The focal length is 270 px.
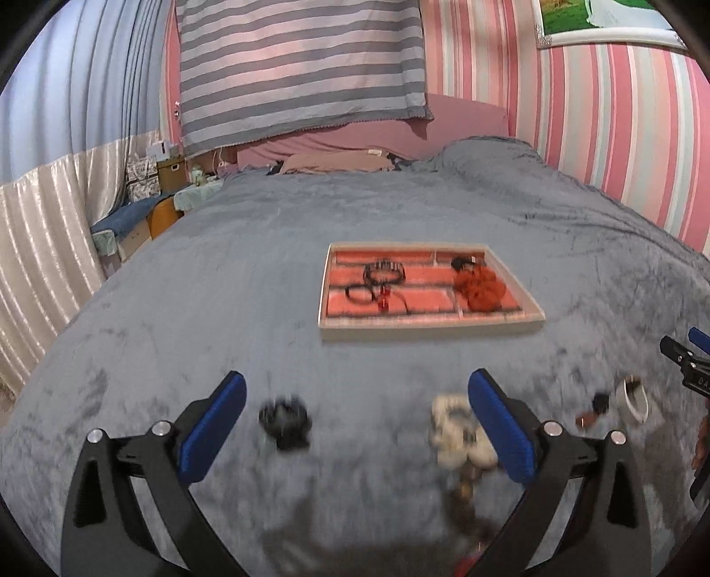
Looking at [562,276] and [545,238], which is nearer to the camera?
[562,276]

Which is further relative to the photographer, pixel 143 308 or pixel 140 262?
pixel 140 262

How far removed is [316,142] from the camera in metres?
1.615

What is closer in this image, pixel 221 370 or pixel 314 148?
pixel 221 370

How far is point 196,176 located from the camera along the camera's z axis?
167.7cm

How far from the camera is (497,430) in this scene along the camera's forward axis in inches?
3.04

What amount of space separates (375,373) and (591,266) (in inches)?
22.33

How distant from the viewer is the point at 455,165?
53.40 inches

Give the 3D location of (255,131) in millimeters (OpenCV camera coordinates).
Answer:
(-672, -1071, 1516)

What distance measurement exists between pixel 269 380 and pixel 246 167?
1742 millimetres

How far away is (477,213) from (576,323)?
56.6cm

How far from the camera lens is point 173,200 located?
5.009 feet

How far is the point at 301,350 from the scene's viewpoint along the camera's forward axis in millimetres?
340

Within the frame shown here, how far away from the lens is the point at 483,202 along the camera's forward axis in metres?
0.946

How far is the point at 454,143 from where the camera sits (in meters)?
1.500

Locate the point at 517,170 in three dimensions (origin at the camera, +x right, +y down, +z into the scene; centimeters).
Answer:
(79.1, -59.1, 107.7)

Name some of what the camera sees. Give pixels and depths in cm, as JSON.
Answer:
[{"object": "cream scrunchie", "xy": [457, 436], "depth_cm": 20.7}, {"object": "wooden tray", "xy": [432, 331], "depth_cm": 33.9}, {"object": "red scrunchie", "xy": [481, 286], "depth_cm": 40.7}]

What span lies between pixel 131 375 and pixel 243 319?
201mm
